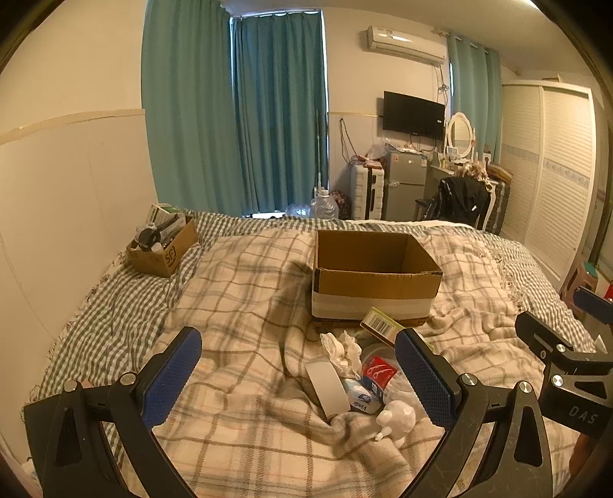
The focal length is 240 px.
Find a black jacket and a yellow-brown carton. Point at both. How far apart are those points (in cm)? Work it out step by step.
Black jacket: at (459, 199), depth: about 128.4 cm
Yellow-brown carton: at (381, 326), depth: about 28.6 cm
Difference in the image plane: about 111.6 cm
Depth difference = 128.4 - 28.6 = 99.8 cm
Distance = sqrt(difference in the image plane^2 + depth difference^2) = sqrt(111.6^2 + 99.8^2) = 149.7 cm
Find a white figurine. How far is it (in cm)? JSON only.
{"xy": [396, 420], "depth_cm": 18.2}
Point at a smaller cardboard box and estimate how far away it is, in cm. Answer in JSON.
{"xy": [163, 245], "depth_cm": 59.7}
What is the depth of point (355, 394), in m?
0.233
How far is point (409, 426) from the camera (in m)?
0.175
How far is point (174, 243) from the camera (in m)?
0.620
